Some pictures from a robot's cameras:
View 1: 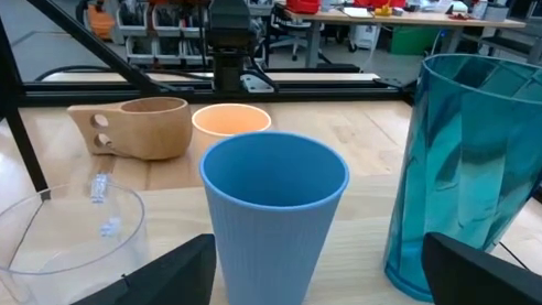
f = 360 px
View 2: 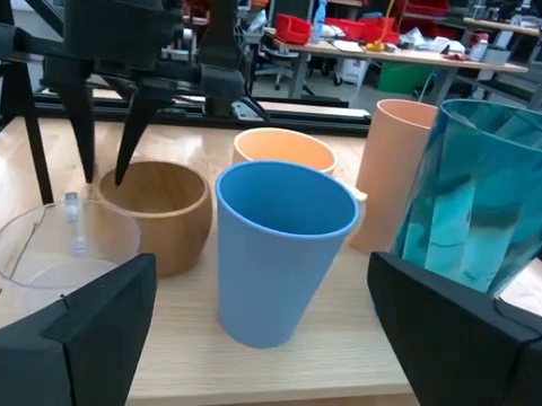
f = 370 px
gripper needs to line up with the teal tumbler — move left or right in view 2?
right
